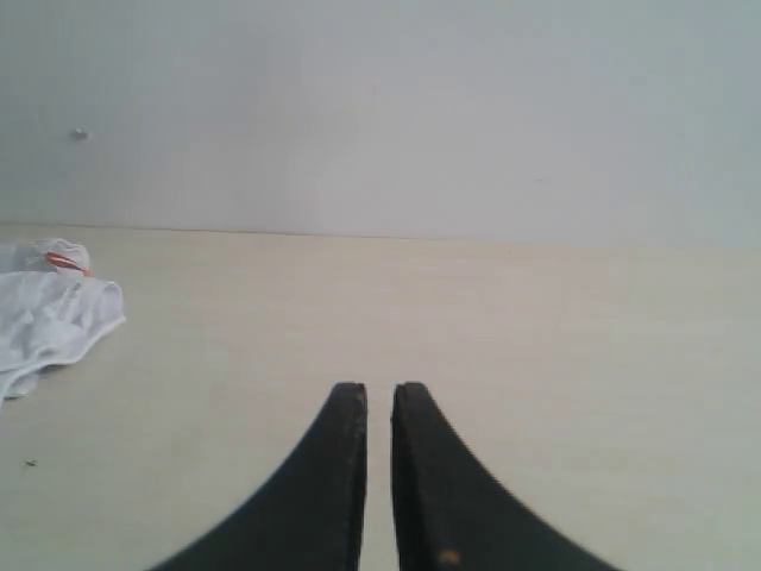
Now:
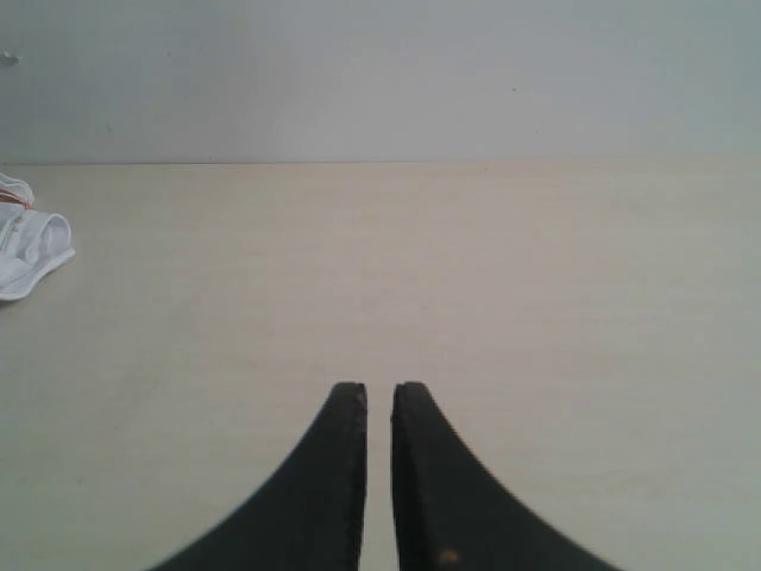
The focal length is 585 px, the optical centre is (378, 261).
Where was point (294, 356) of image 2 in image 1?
hidden
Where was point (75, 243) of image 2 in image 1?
[126, 309]
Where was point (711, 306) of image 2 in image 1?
[721, 413]
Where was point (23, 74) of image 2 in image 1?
[90, 147]
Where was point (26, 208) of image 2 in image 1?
[85, 275]
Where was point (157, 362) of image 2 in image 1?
[195, 434]
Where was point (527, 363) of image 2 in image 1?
[540, 460]
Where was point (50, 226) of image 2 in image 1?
[105, 293]
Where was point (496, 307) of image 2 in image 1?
[513, 400]
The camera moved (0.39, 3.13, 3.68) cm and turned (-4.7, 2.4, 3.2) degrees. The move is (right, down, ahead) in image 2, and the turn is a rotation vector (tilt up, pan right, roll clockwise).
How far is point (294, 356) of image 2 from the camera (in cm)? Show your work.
Match in image 1: hidden, so can't triangulate
Depth by eye ≈ 40.3 cm
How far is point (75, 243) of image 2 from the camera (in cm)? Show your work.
Match in image 1: (126, 309)
Lens distortion: small
Corrected for the turn = (126, 309) rotated by (4.7, -2.4, -3.2) degrees = (99, 276)
Shift in y = 276 − 243 = 33 px
Pixels from centre = 276 − 261 = 15 px
Depth = (focal length × move down − pixels from centre × move ahead) ÷ shift = (585 × 3.13 − 15 × 3.68) ÷ 33 = (1831.05 − 55.2) ÷ 33 = 1775.85 ÷ 33 = 53.8 cm
